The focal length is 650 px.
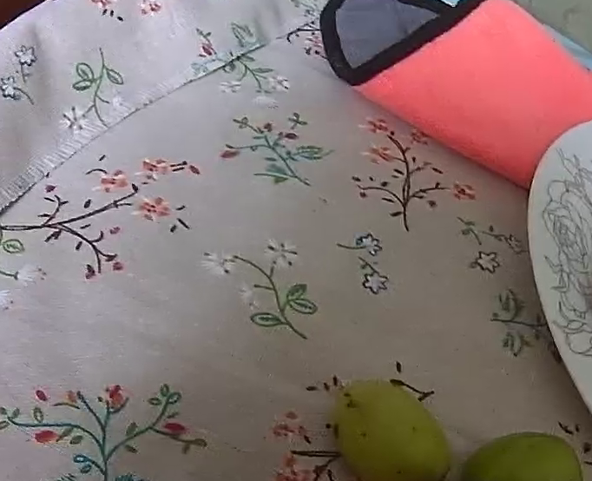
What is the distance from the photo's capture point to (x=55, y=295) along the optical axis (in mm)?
192

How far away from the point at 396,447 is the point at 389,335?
0.051 meters

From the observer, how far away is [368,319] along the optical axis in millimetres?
206

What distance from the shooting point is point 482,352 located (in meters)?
0.206

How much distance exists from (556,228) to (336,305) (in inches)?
3.50

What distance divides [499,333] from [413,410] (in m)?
0.062

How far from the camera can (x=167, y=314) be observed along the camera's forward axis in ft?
0.635

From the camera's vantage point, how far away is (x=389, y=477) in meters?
0.157

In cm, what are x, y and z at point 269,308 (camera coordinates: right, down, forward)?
(-0.8, 2.1, 20.1)

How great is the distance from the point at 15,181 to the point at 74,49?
5.9 cm

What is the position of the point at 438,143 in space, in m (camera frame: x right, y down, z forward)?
(0.060, -0.042, 0.272)

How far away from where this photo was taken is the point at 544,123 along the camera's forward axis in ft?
0.879

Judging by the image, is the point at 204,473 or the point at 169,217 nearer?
the point at 204,473

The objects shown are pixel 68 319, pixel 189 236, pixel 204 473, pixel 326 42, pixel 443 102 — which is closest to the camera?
pixel 204 473

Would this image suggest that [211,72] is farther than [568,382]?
Yes

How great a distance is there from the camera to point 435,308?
0.704 feet

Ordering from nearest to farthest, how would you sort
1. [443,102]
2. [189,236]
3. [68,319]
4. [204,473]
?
[204,473], [68,319], [189,236], [443,102]

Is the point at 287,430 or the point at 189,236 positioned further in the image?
the point at 189,236

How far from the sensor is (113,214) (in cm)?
21.5

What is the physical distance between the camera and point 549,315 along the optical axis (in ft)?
0.654

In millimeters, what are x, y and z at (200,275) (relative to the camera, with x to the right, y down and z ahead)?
(-30, 11, 205)

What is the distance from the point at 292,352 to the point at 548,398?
87 mm

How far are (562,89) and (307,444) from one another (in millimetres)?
204
